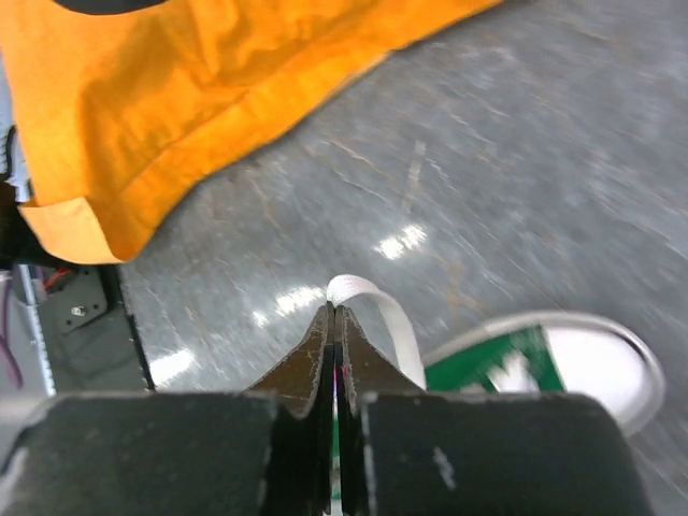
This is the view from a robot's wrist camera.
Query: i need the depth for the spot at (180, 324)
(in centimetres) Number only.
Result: 41
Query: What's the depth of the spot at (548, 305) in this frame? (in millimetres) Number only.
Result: 309
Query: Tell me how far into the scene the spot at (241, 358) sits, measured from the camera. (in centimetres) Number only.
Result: 39
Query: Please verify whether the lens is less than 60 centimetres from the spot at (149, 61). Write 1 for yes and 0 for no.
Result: 1
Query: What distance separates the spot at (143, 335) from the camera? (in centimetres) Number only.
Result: 43
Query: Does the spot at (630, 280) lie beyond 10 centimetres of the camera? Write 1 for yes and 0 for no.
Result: 1
